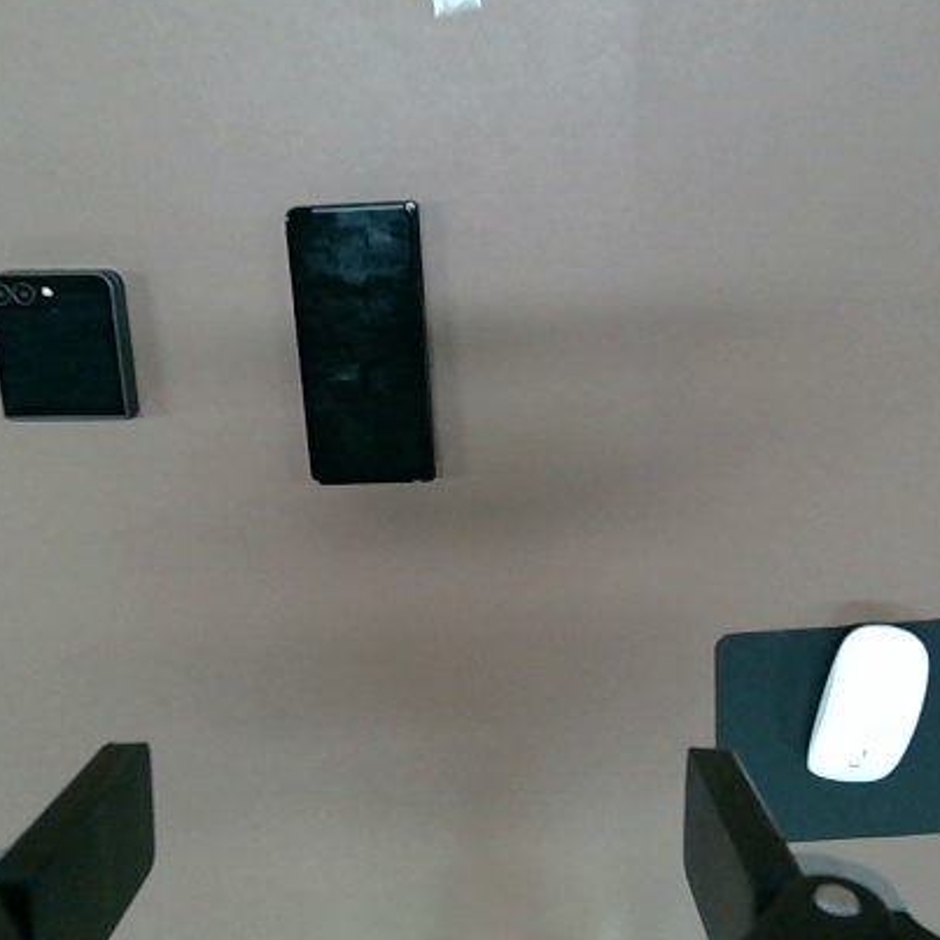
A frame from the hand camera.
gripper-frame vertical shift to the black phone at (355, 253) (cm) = up: 12.7
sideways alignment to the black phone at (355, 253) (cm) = left: 5.6
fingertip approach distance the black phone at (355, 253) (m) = 0.332
